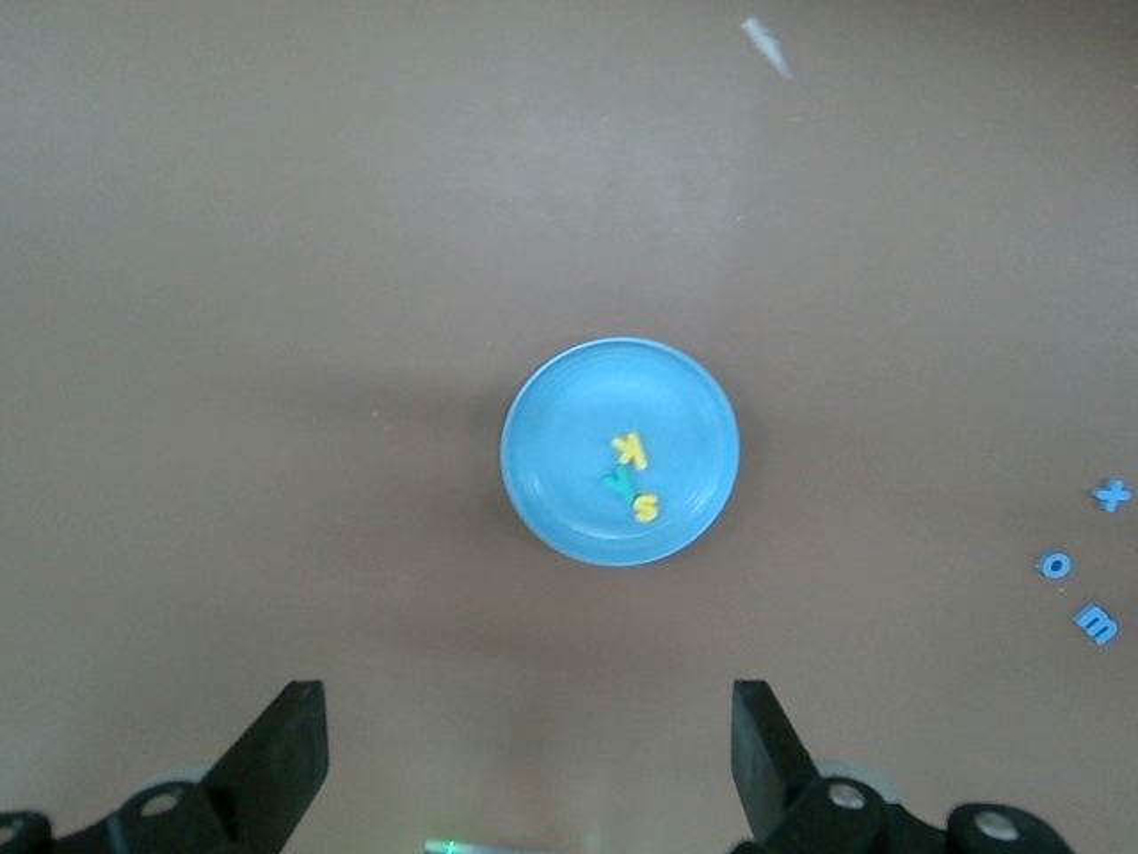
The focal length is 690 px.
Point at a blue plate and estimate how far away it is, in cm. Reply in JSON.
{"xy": [623, 431], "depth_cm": 59.3}
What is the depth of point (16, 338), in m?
0.576
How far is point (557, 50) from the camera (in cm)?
53.0
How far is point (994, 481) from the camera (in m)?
0.613
